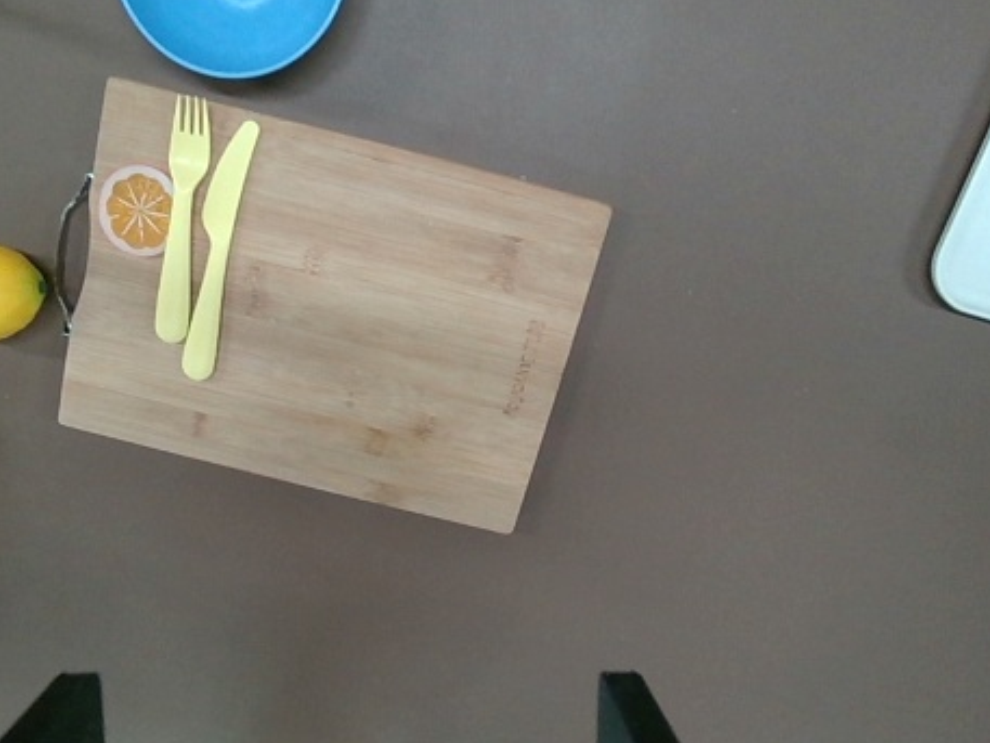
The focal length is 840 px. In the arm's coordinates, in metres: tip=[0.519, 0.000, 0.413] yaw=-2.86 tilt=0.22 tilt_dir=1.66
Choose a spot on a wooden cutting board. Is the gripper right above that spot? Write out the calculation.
Wooden cutting board: pixel (406, 289)
Going straight down, the gripper lands at: (413, 284)
Gap right in the image: about -0.005 m
Gap up in the image: about -0.004 m
Image right, in the arm's axes = (cos(yaw), sin(yaw)) = (cos(-2.86), sin(-2.86)) = (-0.961, -0.278)
Image up, in the arm's axes = (-sin(yaw), cos(yaw)) = (0.278, -0.961)
Move = gap right * image right + gap up * image up = -0.005 * (-0.961, -0.278) + (-0.004) * (0.278, -0.961) = (0.004, 0.005) m
New position = tip + move = (0.519, 0.000) + (0.004, 0.005) = (0.523, 0.005) m
Length of the move = sqrt(0.004^2 + 0.005^2) = 0.006 m
Lined up (within 0.02 m)? 0.006 < 0.02, so yes
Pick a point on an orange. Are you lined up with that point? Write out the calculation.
Orange: pixel (135, 196)
Going straight down, the gripper lands at: (413, 284)
Gap right in the image: about -0.178 m
Gap up in the image: about 0.061 m
Image right, in the arm's axes = (cos(yaw), sin(yaw)) = (cos(-2.86), sin(-2.86)) = (-0.961, -0.278)
Image up, in the arm's axes = (-sin(yaw), cos(yaw)) = (0.278, -0.961)
Move = gap right * image right + gap up * image up = -0.178 * (-0.961, -0.278) + 0.061 * (0.278, -0.961) = (0.188, -0.009) m
New position = tip + move = (0.519, 0.000) + (0.188, -0.009) = (0.707, -0.009) m
Length of the move = sqrt(0.188^2 + (-0.009)^2) = 0.188 m
Lined up (within 0.02 m)? 0.188 >= 0.02, so no
